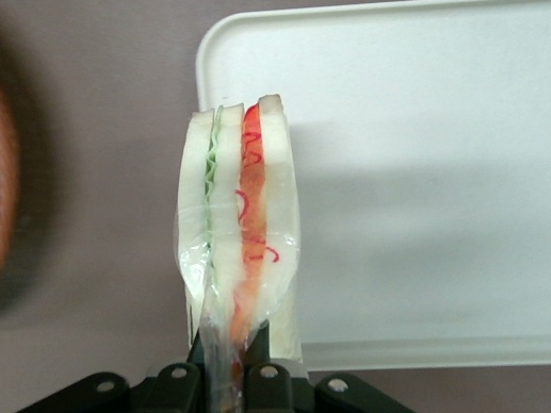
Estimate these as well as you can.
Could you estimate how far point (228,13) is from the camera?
About 278 millimetres.
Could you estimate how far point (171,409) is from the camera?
About 94 millimetres.
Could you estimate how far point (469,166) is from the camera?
About 297 millimetres.
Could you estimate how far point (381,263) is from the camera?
About 315 millimetres.
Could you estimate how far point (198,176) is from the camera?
About 176 millimetres.
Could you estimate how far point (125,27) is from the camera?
About 282 millimetres.
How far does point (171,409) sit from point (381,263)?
About 244 millimetres.
